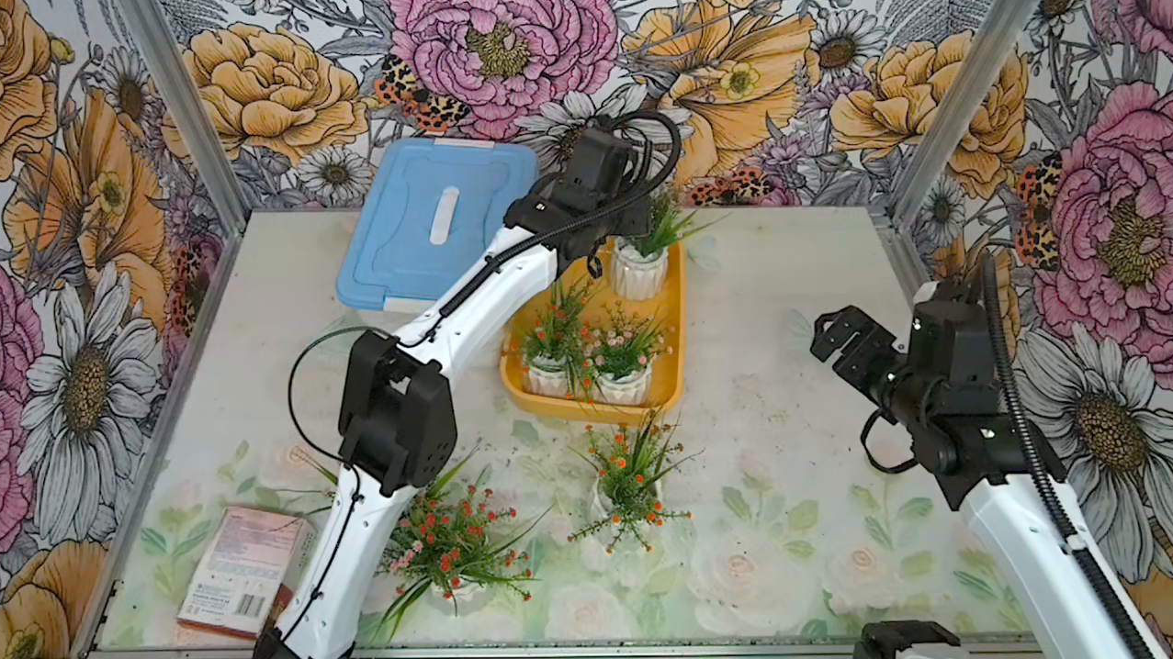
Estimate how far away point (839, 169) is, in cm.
122.5
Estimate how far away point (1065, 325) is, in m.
0.899
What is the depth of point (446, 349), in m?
0.598
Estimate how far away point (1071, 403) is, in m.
0.891
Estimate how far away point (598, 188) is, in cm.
73.8
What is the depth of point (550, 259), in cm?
68.1
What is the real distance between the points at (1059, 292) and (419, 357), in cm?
84.1
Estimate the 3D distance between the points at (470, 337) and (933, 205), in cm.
95.6
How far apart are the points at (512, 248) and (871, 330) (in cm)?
37.4
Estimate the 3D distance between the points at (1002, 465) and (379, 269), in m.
0.708
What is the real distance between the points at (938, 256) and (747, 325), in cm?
38.1
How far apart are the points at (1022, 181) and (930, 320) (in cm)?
53.9
